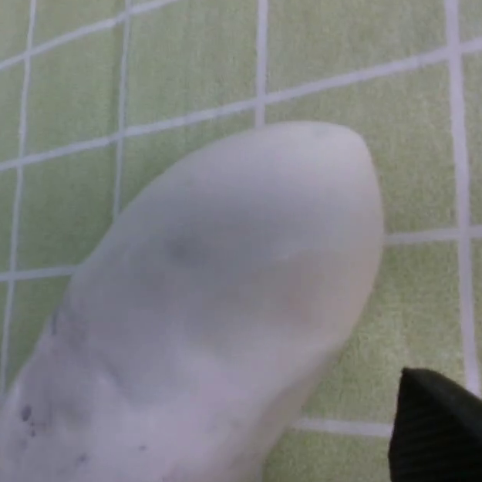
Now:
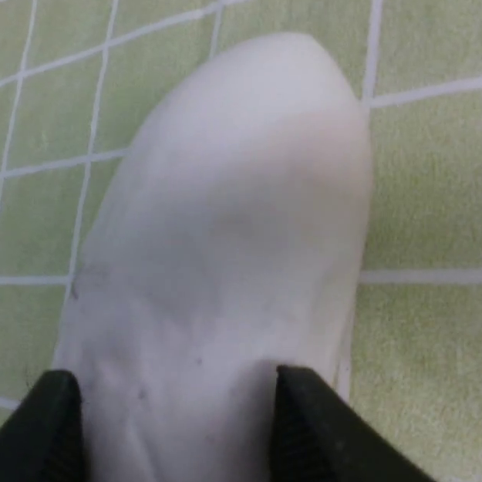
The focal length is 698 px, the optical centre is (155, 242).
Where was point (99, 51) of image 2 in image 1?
[21, 60]
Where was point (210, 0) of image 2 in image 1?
[119, 10]
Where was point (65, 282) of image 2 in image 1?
[7, 280]
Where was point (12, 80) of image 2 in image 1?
out of view
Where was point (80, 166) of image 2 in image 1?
[13, 170]
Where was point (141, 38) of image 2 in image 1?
[59, 46]
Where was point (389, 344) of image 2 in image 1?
hidden
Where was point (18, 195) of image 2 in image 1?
out of view
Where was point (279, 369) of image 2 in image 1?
on the gripper
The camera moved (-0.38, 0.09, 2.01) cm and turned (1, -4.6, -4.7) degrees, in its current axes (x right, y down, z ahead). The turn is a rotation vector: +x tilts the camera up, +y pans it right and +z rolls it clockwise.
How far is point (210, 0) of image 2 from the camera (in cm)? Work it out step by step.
Same point in image 1: (119, 10)
Lens distortion: small
Corrected for the turn = (119, 10) rotated by (-1, 4.6, 4.7) degrees = (194, 24)
Disparity in y = 24 - 0 = 24 px
Pixels from centre = 24 - 242 = -218 px
Depth = (focal length × move down - pixels from centre × move ahead) / disparity = (698 × 0.09 - (-218) × 2.01) / 24 = (62.82 - (-438.18)) / 24 = 501 / 24 = 20.9 cm
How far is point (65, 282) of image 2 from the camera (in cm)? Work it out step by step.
Same point in image 1: (7, 280)
Lens distortion: small
Corrected for the turn = (7, 280) rotated by (-1, 4.6, 4.7) degrees = (61, 282)
Disparity in x = 61 - 65 = -4 px, too small to triangulate
Depth by eye ≈ 22.6 cm
